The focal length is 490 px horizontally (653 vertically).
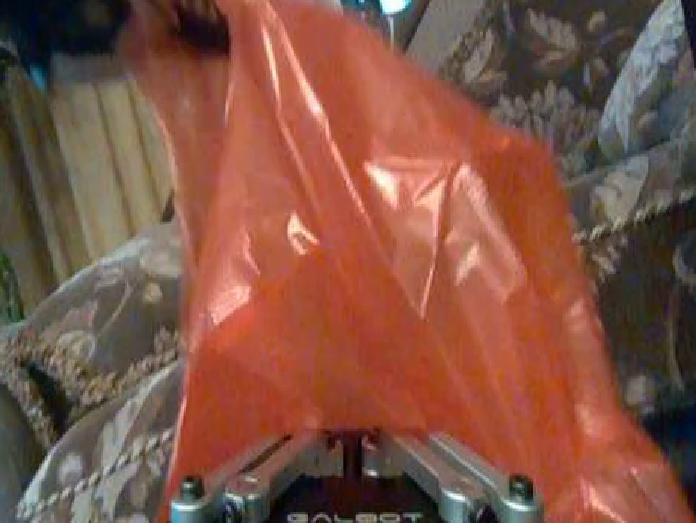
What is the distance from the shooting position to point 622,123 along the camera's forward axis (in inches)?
37.82

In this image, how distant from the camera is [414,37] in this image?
1.549 metres

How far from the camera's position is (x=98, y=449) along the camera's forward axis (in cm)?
68.1

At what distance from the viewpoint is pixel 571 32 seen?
119.9 cm

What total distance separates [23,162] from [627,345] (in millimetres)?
2561

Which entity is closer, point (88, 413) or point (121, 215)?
point (88, 413)

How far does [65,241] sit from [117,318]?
1838 mm

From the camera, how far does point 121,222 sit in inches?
92.19

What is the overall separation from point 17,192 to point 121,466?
2.125 meters

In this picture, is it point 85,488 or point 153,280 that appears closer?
point 85,488

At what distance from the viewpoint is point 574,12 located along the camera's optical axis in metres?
1.206

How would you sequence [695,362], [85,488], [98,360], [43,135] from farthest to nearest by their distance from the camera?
[43,135], [98,360], [85,488], [695,362]

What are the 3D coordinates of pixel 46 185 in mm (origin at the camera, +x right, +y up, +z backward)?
(-1473, 279, -2280)

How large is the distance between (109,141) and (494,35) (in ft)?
5.895

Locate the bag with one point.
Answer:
(385, 235)

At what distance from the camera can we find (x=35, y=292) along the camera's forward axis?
234.0 cm

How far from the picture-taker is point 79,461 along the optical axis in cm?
68.2

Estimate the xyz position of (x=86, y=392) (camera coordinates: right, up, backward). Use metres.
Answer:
(-0.425, -0.160, -0.767)
